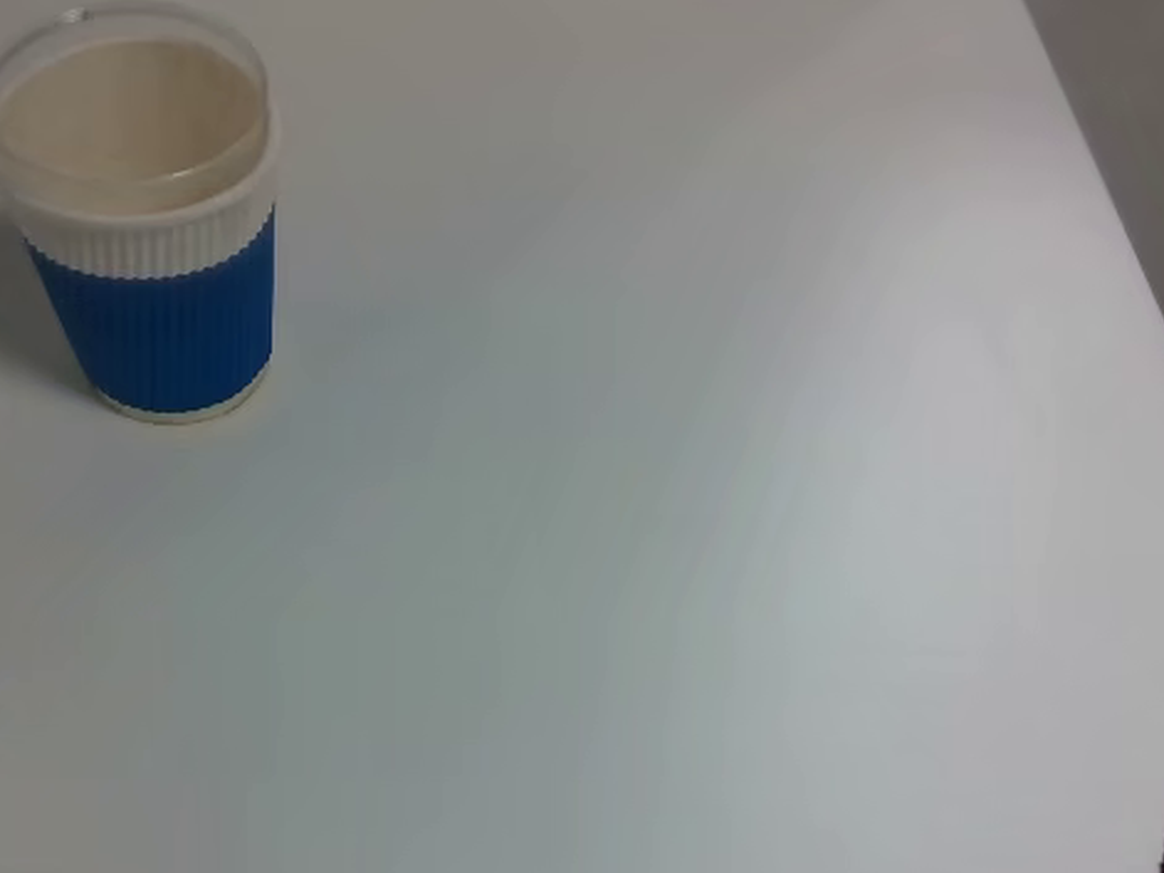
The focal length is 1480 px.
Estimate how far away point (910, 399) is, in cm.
49.2
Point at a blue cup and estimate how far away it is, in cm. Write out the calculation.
Pixel: (147, 248)
Endpoints: (8, 210), (275, 210)
Apparent span = 275 - 8 = 267 px
Real span ≈ 7.0 cm
Distance from the camera = focal length × real span / apparent span = 1480 × 7.0 / 267 = 38.8 cm
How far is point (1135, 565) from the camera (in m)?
0.46
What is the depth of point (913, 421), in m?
0.49
